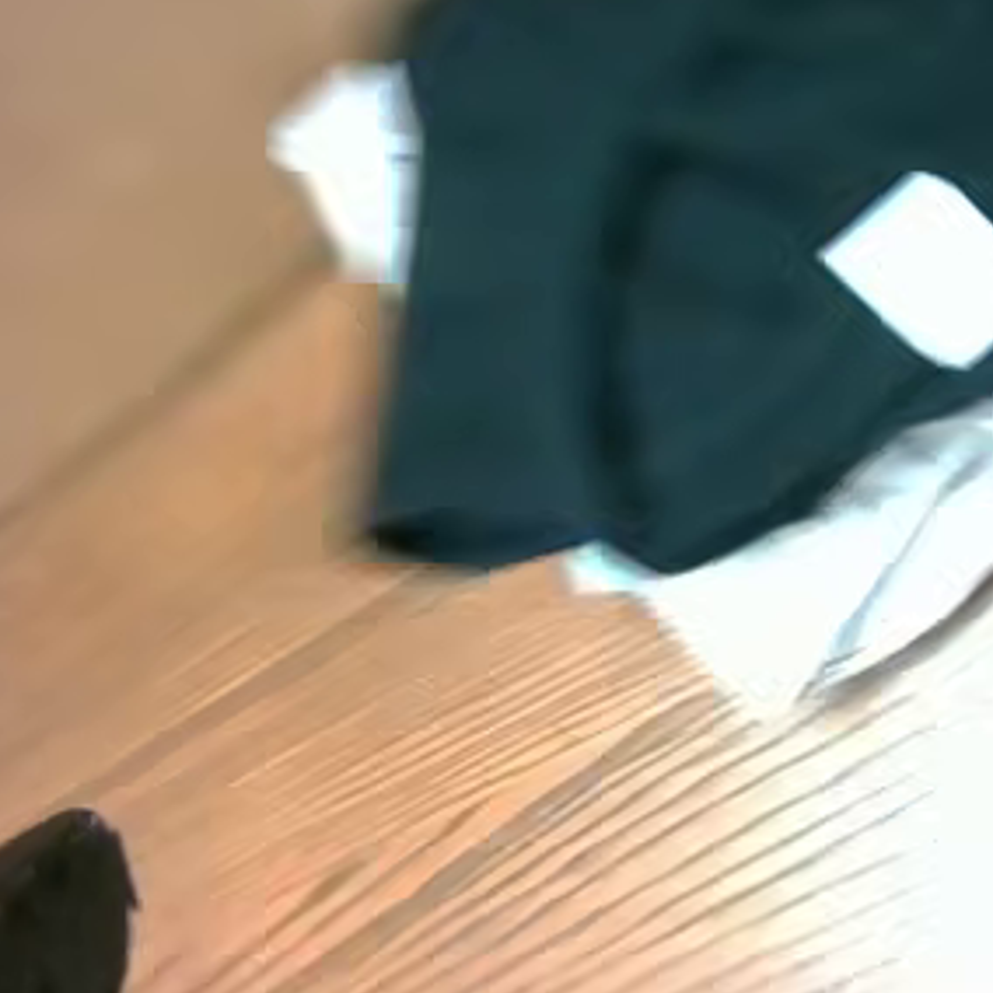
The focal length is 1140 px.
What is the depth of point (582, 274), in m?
0.275
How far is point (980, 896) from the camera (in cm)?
34.8
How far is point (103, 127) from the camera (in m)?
0.408
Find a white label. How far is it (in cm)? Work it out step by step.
Pixel: (924, 256)
Edges: (890, 322), (989, 223)
Size in pixels = √((989 - 890)² + (322 - 223)²) = 140 px
Physical size ≈ 2.8 cm
Distance from the camera = focal length · physical size / size in pixels = 1140 · 2.8 / 140 = 22.8 cm
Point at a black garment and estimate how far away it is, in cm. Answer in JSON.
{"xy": [847, 15], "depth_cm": 25.9}
